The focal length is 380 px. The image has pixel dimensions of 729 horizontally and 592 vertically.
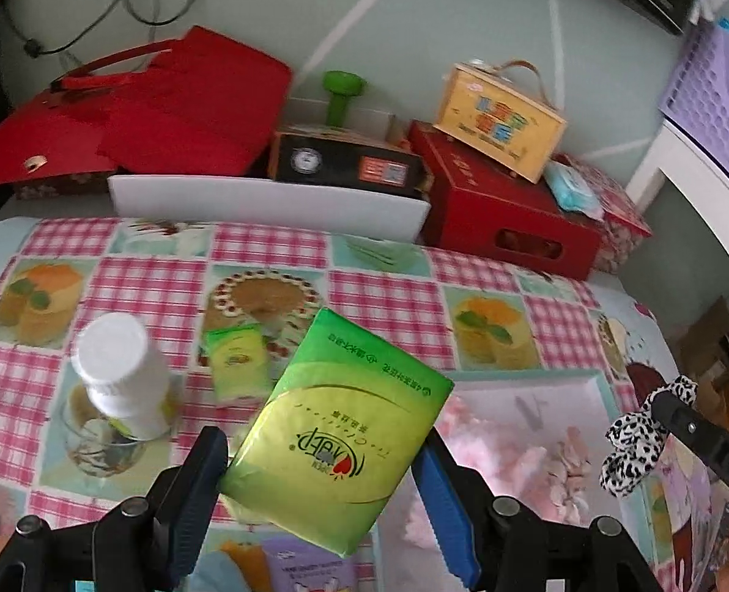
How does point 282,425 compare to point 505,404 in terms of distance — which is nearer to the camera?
point 282,425

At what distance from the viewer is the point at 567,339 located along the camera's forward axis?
0.430 meters

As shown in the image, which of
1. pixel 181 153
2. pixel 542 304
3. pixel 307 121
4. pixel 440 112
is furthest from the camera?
pixel 307 121

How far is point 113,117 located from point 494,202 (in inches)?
20.68

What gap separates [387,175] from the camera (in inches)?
17.93

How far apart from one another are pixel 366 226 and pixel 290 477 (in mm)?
412

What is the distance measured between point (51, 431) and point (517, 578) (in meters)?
0.330

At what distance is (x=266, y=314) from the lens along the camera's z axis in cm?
34.3

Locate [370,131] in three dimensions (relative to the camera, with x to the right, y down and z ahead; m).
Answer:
(0.020, -0.325, 0.690)

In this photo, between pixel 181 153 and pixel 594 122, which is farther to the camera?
pixel 594 122

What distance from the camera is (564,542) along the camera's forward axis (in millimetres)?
64

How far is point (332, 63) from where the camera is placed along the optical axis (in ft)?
1.939

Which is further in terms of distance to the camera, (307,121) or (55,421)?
(307,121)

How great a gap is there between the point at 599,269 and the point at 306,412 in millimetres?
845

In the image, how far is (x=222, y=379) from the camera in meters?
0.269

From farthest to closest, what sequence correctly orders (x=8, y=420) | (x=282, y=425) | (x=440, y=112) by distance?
(x=440, y=112) → (x=8, y=420) → (x=282, y=425)

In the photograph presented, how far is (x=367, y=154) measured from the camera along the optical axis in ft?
1.428

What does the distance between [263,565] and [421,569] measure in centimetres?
11.8

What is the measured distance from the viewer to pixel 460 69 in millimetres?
531

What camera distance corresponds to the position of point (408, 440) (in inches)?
3.96

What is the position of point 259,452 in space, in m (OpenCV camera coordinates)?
(-0.029, 0.044, 0.096)

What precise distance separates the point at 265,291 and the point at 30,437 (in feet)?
0.860

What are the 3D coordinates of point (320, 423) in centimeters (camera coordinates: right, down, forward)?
(-1.2, 3.5, 9.9)
